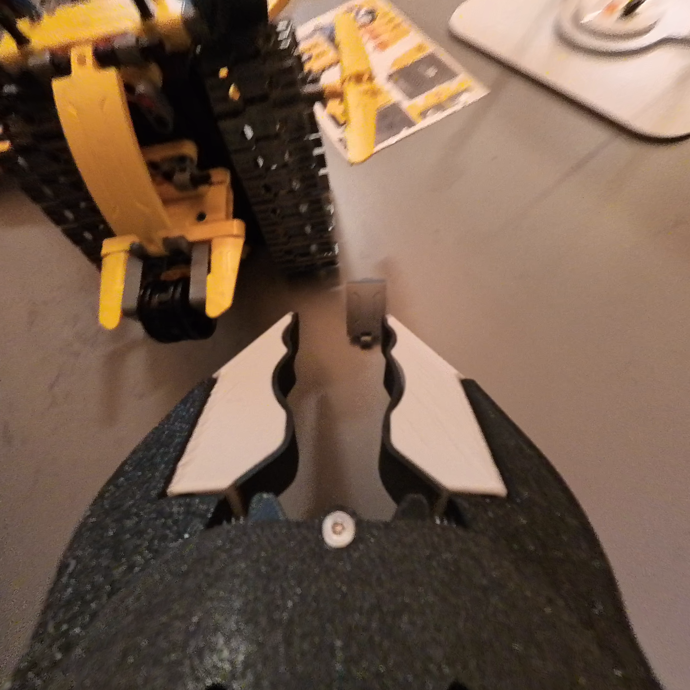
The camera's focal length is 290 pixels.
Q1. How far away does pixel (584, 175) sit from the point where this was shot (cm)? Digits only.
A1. 20.3

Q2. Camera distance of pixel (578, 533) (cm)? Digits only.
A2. 5.5

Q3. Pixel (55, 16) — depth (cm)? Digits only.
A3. 11.0

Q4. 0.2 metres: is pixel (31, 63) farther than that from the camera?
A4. no

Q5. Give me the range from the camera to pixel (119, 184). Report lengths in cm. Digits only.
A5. 11.1

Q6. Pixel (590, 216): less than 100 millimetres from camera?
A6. no

